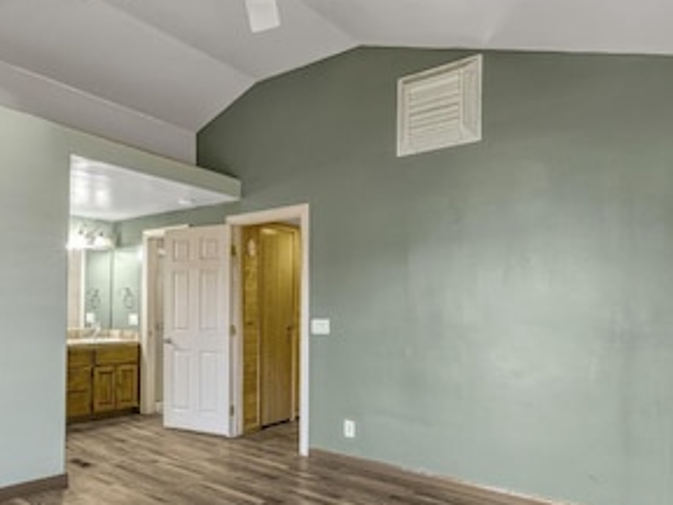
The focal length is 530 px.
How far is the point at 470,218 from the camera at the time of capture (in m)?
3.94

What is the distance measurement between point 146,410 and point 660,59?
5221 mm

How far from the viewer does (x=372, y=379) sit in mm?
4148

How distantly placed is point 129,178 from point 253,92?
62.8 inches

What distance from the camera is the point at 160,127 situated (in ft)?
17.0

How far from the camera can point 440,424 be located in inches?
152

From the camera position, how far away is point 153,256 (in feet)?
19.2

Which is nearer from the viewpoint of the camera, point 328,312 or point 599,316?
point 599,316

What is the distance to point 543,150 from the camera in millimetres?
3774

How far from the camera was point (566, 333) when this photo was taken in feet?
11.8

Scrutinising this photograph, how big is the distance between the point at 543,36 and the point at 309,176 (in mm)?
1857

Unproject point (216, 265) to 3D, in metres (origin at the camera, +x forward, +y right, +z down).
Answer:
(5.02, -1.22, 0.15)

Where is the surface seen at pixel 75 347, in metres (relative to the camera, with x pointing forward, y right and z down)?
(4.83, -2.67, 0.96)

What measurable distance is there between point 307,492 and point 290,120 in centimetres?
311

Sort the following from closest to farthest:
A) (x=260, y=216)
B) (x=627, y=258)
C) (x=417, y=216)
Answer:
(x=627, y=258), (x=417, y=216), (x=260, y=216)

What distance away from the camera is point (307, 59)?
4.75 meters

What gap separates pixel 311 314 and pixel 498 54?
7.32ft

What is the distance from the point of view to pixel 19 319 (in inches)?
117

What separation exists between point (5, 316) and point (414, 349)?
2847 mm

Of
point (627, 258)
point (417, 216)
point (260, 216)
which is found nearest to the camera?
point (627, 258)

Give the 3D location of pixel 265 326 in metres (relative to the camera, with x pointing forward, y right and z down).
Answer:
(5.46, -0.81, 0.80)

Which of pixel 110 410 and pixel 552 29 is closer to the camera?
pixel 552 29
